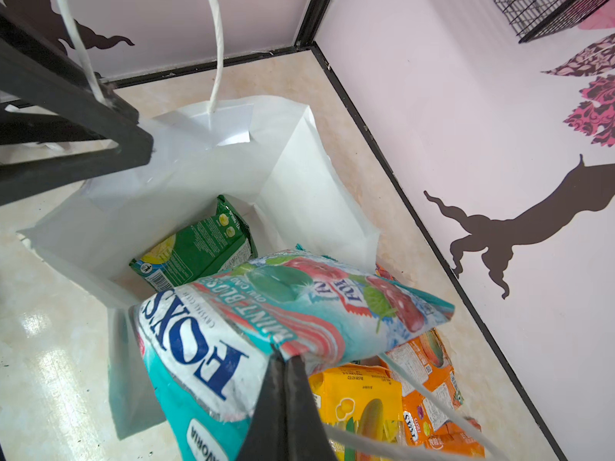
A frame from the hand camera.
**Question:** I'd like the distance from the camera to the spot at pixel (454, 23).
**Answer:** 43.6cm.

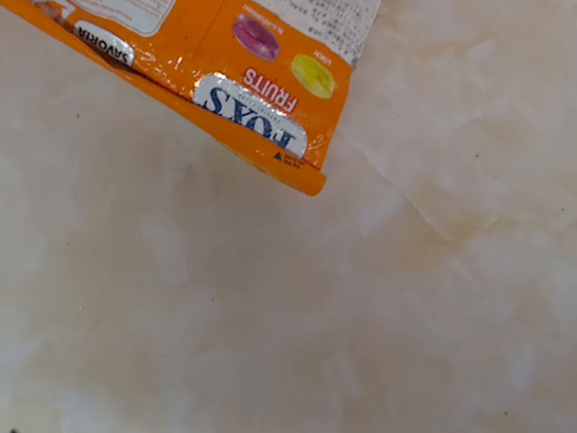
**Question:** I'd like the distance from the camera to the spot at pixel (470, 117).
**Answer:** 24.6cm.

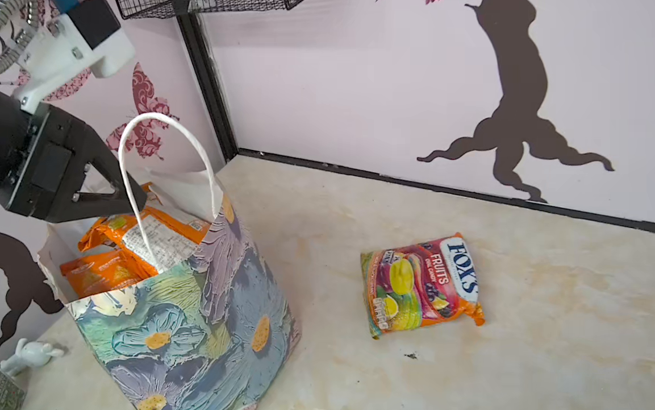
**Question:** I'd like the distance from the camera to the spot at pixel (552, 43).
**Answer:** 56.3cm.

